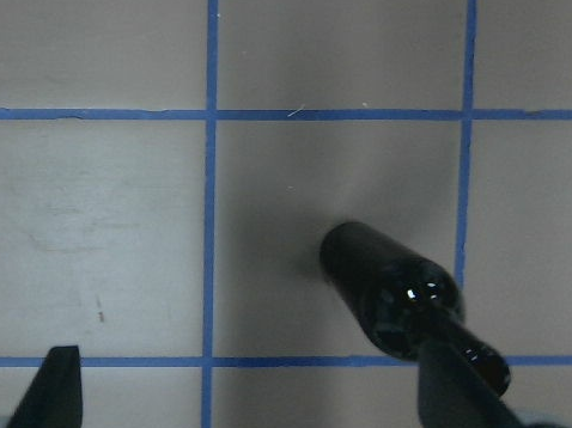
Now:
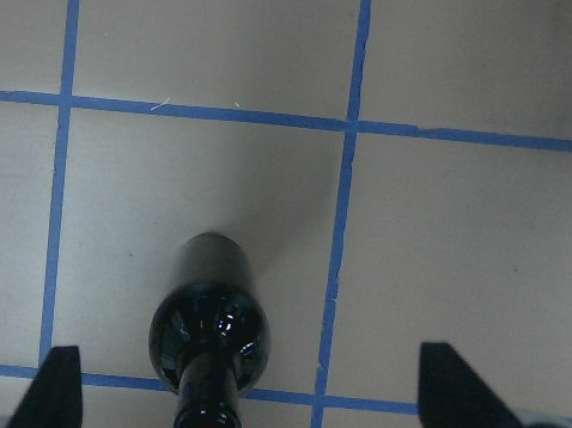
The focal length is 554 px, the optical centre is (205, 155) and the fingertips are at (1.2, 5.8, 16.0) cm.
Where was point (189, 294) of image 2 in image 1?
[386, 273]
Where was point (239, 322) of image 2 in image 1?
[440, 287]
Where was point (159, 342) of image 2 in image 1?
[372, 314]
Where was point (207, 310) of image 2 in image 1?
[409, 282]
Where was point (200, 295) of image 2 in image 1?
[396, 272]
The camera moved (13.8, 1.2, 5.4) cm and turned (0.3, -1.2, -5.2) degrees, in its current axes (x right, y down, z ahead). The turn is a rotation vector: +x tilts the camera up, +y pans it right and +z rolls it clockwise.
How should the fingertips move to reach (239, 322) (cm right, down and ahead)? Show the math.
In image 1: (440, 287)
Lens distortion: small
Corrected for the turn = (440, 287) rotated by (-0.3, 1.2, 5.2) degrees = (441, 313)
Parallax in x = 441 - 239 = 202 px
Pixels from centre = 441 - 205 = 236 px
Depth = (focal length * move right - pixels from centre * move ahead) / parallax = (554 * 13.8 - 236 * 5.4) / 202 = (7645.2 - 1274.4) / 202 = 6370.8 / 202 = 31.5 cm
Right of the camera = (x - centre x) * depth / focal length = (239 - 205) * 31.5 / 554 = 1.9 cm
Down from the camera = (y - centre y) * depth / focal length = (322 - 155) * 31.5 / 554 = 9.5 cm
Offset = (right, down, depth) - fingertips = (1.9, 9.5, 31.5) - (1.2, 5.8, 16.0) = (0.7, 3.7, 15.5) cm
Between the fingers? no
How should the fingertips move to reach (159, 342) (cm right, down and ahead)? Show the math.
In image 1: (372, 314)
Lens distortion: small
Corrected for the turn = (372, 314) rotated by (-0.3, 1.2, 5.2) degrees = (370, 333)
Parallax in x = 370 - 159 = 211 px
Pixels from centre = 370 - 205 = 165 px
Depth = (focal length * move right - pixels from centre * move ahead) / parallax = (554 * 13.8 - 165 * 5.4) / 211 = (7645.2 - 891) / 211 = 6754.2 / 211 = 32.0 cm
Right of the camera = (x - centre x) * depth / focal length = (159 - 205) * 32.0 / 554 = -2.7 cm
Down from the camera = (y - centre y) * depth / focal length = (342 - 155) * 32.0 / 554 = 10.8 cm
Offset = (right, down, depth) - fingertips = (-2.7, 10.8, 32.0) - (1.2, 5.8, 16.0) = (-3.9, 5.0, 16.0) cm
Between the fingers? no
